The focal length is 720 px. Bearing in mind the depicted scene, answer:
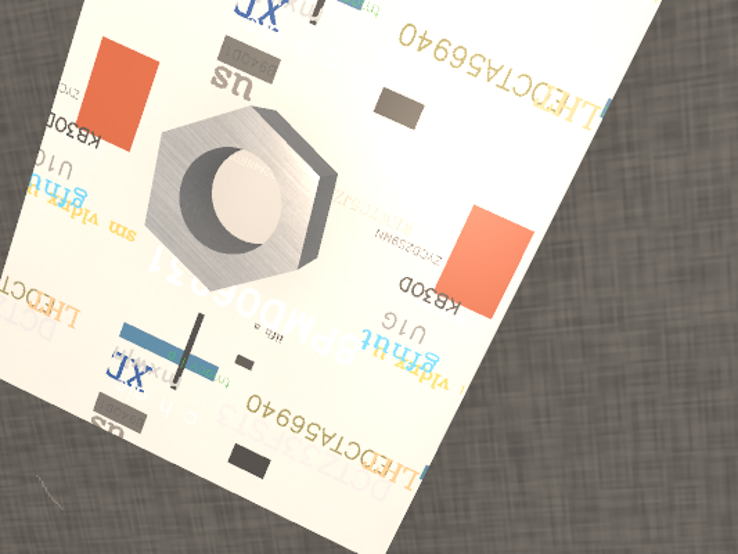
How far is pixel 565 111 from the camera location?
0.567ft

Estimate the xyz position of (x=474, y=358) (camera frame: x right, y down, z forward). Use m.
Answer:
(0.027, 0.021, 0.186)

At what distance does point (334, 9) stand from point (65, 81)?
0.242 ft

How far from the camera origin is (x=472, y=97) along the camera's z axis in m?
0.176

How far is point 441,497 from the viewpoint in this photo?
0.210 metres

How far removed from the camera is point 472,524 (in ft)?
0.687

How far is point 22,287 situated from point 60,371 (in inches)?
1.02

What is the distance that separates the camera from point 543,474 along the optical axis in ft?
0.667

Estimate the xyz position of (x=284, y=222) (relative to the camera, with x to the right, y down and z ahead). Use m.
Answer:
(-0.019, -0.013, 0.168)

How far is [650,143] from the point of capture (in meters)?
0.184

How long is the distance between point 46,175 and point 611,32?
0.488ft

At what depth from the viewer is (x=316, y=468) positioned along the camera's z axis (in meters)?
0.199

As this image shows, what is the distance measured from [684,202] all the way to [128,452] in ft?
0.578

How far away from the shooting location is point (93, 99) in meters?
0.192
